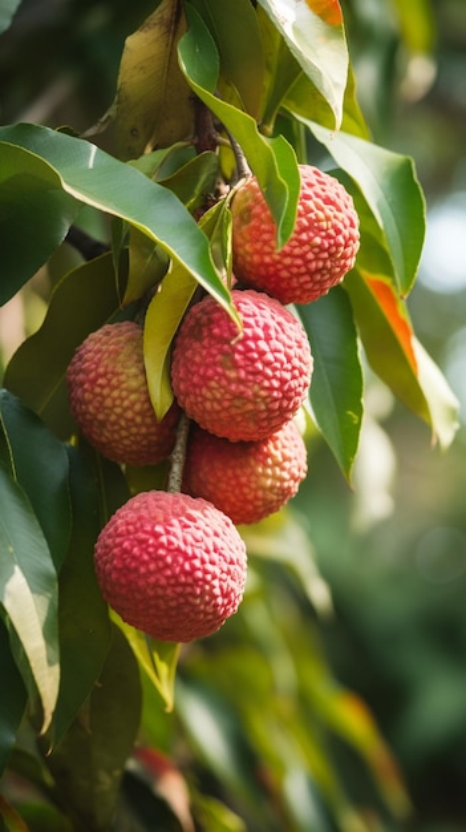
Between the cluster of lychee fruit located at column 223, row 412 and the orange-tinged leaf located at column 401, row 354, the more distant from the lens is the orange-tinged leaf.
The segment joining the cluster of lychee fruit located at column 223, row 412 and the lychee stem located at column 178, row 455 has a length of two centimetres.
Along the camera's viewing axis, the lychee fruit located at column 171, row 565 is thirty-seven centimetres out.
